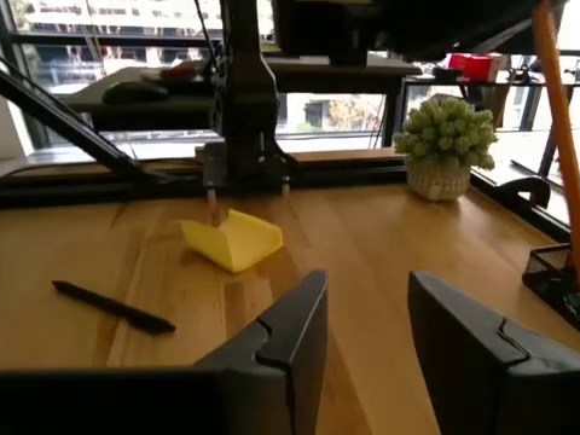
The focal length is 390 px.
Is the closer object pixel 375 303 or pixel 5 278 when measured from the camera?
pixel 375 303

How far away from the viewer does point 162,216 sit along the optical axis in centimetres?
52.8

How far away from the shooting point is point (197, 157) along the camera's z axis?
72.0 cm

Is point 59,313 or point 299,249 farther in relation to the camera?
point 299,249

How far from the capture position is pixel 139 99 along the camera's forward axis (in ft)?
2.758

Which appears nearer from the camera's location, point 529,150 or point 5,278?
point 5,278

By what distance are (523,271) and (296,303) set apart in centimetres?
41.1

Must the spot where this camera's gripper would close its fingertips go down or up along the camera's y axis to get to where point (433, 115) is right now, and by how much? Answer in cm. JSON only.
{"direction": "up", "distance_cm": 15.8}

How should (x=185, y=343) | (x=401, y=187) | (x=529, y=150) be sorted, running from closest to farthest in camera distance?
(x=185, y=343) < (x=401, y=187) < (x=529, y=150)

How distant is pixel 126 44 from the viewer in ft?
10.566

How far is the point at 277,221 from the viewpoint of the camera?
514mm

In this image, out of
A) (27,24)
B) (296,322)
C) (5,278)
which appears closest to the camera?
(296,322)

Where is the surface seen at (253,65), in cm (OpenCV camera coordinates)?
(-4.7, -19.8, 52.2)

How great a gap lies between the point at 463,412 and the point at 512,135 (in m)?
3.999

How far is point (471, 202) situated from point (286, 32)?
446 mm

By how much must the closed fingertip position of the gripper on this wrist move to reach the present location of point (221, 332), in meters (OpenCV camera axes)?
(-0.080, 0.078, 0.230)

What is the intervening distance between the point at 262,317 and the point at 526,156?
390.5cm

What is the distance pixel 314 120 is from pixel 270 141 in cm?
294.2

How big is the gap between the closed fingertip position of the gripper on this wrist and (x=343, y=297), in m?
0.273

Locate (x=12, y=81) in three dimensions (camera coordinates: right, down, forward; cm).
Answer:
(-32.5, -16.1, 50.2)

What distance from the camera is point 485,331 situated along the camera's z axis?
0.066 m

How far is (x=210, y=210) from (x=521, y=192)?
0.447 m

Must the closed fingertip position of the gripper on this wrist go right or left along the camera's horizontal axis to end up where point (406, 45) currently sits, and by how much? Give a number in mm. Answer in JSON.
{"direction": "right", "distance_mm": 45}

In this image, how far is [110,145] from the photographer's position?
56.8cm

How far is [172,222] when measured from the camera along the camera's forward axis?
514mm

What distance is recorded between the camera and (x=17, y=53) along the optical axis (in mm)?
3149

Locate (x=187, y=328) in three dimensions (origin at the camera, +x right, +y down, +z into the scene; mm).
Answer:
(-85, 93, 343)
